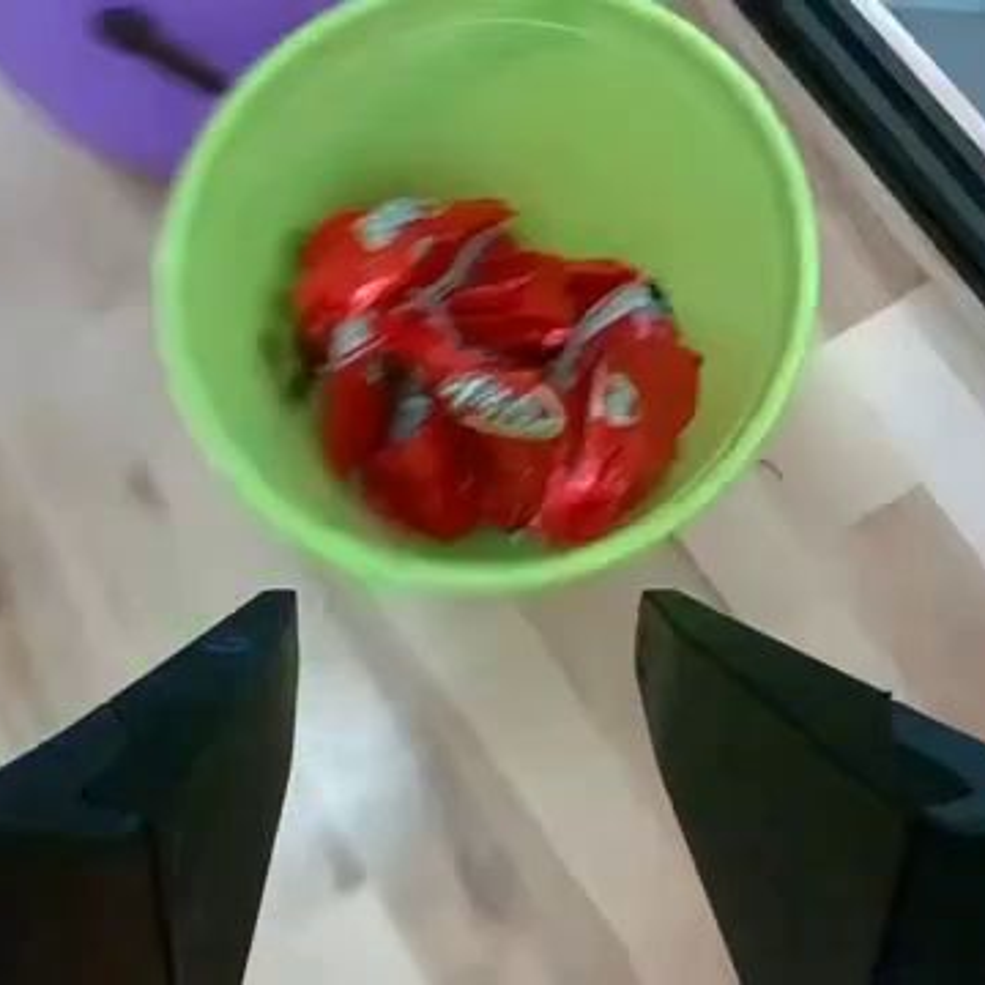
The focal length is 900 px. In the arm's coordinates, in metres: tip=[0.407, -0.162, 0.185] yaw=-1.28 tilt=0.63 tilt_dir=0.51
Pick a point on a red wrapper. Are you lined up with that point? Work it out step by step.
Red wrapper: at (419, 482)
Going straight down, the gripper lands at: (532, 691)
Offset right in the picture ≈ -0.031 m
Offset up in the picture ≈ 0.060 m
Picture right, in the arm's axes = (cos(yaw), sin(yaw)) = (cos(-1.28), sin(-1.28)) = (0.287, -0.958)
Picture up, in the arm's axes = (-sin(yaw), cos(yaw)) = (0.958, 0.287)
Move = offset right × picture right + offset up × picture up = -0.031 × (0.287, -0.958) + 0.060 × (0.958, 0.287) = (0.049, 0.047) m
New position = tip + move = (0.407, -0.162) + (0.049, 0.047) = (0.456, -0.115) m
Length of the move = √(0.049² + 0.047²) = 0.068 m
Lined up (within 0.02 m)? 0.068 ≥ 0.02, so no
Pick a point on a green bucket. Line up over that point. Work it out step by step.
Green bucket: at (570, 108)
Going straight down, the gripper lands at: (532, 691)
Offset right in the picture ≈ 0.017 m
Offset up in the picture ≈ 0.151 m
Picture right, in the arm's axes = (cos(yaw), sin(yaw)) = (cos(-1.28), sin(-1.28)) = (0.287, -0.958)
Picture up, in the arm's axes = (-sin(yaw), cos(yaw)) = (0.958, 0.287)
Move = offset right × picture right + offset up × picture up = 0.017 × (0.287, -0.958) + 0.151 × (0.958, 0.287) = (0.150, 0.027) m
New position = tip + move = (0.407, -0.162) + (0.150, 0.027) = (0.557, -0.135) m
Length of the move = √(0.150² + 0.027²) = 0.152 m
Lined up before moving (within 0.02 m)? 0.152 ≥ 0.02, so no
